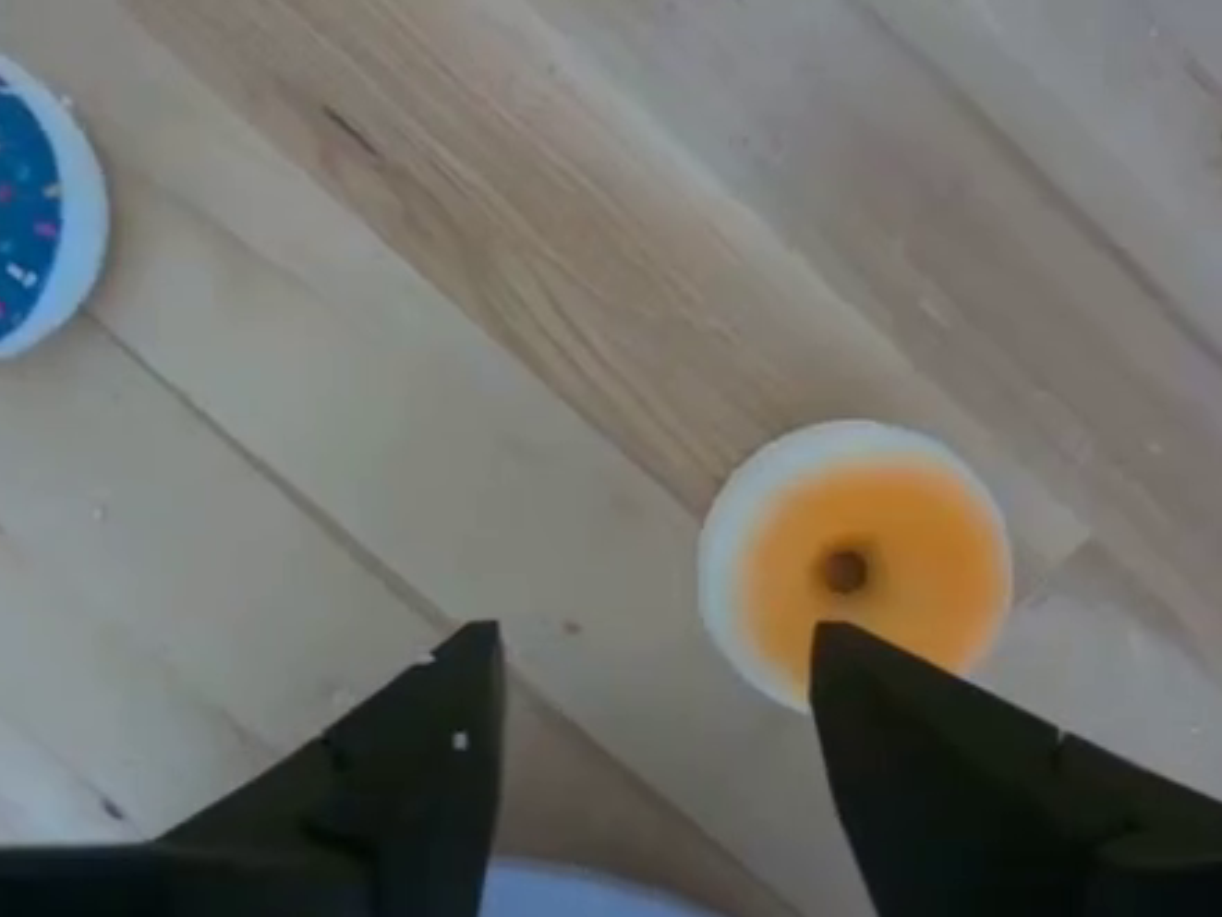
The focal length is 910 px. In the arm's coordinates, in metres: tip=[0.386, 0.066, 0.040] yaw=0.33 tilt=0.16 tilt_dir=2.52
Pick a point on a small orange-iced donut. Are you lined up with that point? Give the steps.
Small orange-iced donut: pixel (852, 536)
Where the gripper would land: (660, 543)
Error right in the image ≈ 0.030 m
Error up in the image ≈ 0.007 m
Image right, in the arm's axes = (cos(yaw), sin(yaw)) = (cos(0.33), sin(0.33)) = (0.946, 0.324)
Image up, in the arm's axes = (-sin(yaw), cos(yaw)) = (-0.324, 0.946)
Move = error right · image right + error up · image up = 0.030 · (0.946, 0.324) + 0.007 · (-0.324, 0.946) = (0.026, 0.016) m
Goal = tip + move = (0.386, 0.066) + (0.026, 0.016) = (0.412, 0.082) m
Length of the move = √(0.026² + 0.016²) = 0.031 m
Lined up (within 0.02 m)? 0.031 ≥ 0.02, so no
